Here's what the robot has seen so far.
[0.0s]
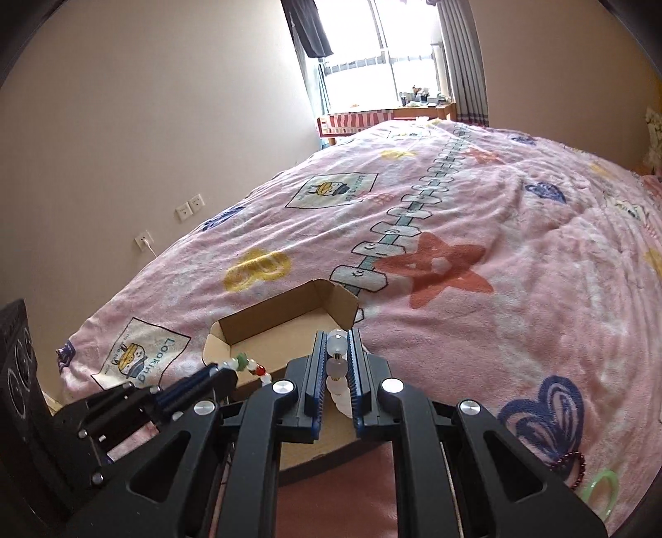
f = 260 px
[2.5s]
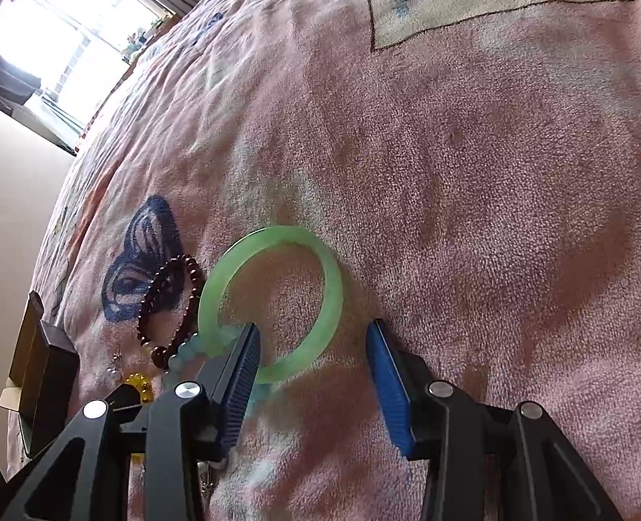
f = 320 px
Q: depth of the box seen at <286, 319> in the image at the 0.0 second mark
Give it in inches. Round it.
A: Roughly 12 inches.
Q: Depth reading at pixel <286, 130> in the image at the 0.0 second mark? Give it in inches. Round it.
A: Depth: 66 inches.
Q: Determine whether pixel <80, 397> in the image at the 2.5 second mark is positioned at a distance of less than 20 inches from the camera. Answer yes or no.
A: Yes
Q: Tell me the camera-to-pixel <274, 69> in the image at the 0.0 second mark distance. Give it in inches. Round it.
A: Roughly 53 inches from the viewpoint.
